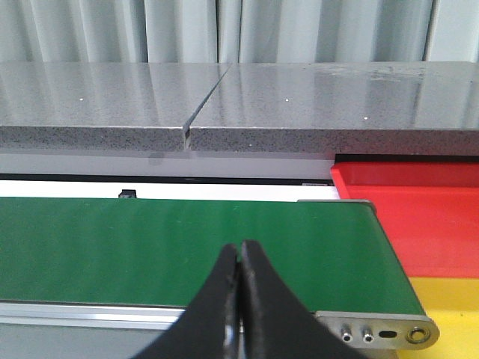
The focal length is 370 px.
Prompt: How far forward until the jaws are level with the yellow tray at <450, 301>?
(A) 8.8 cm
(B) 4.3 cm
(C) 18.0 cm
Response: (C) 18.0 cm

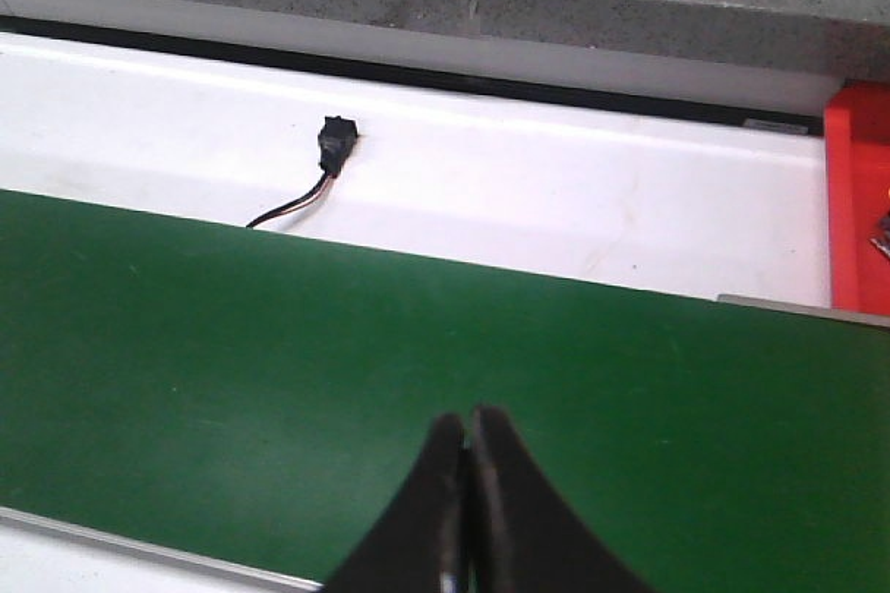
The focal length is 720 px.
Prompt: How far forward until the jaws are level with the red tray at <880, 126>?
(A) 151.0 cm
(B) 16.0 cm
(C) 33.9 cm
(D) 71.5 cm
Response: (C) 33.9 cm

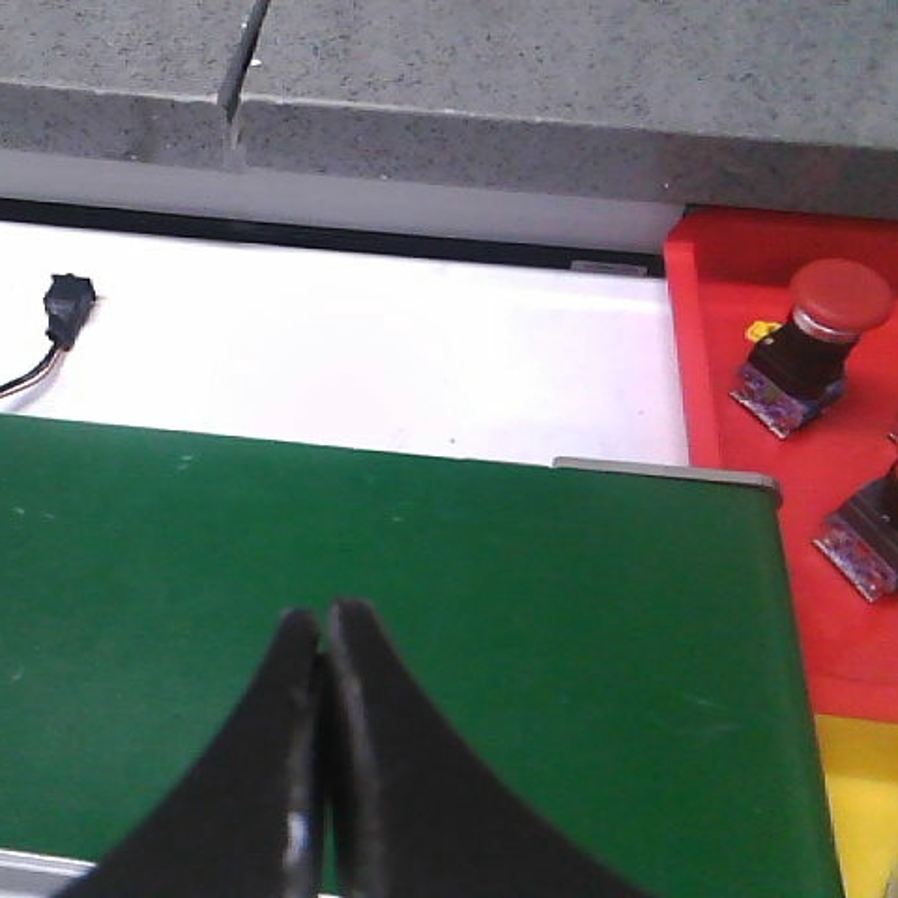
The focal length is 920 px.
Prompt: How far forward until the jaws are level with the red button at <840, 294>?
(A) 54.4 cm
(B) 26.1 cm
Response: (B) 26.1 cm

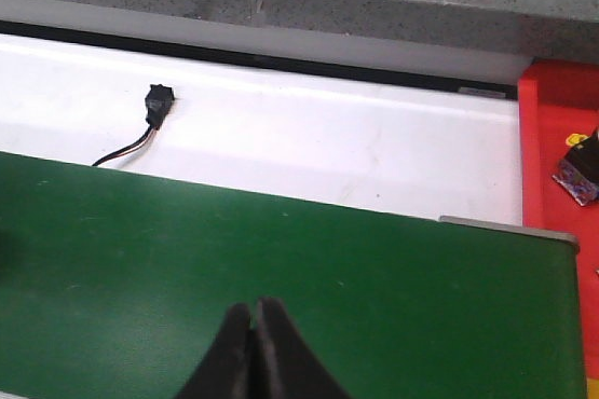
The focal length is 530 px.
Prompt: How far forward until the jaws are level with the red tray at <559, 92>?
(A) 33.6 cm
(B) 57.0 cm
Response: (A) 33.6 cm

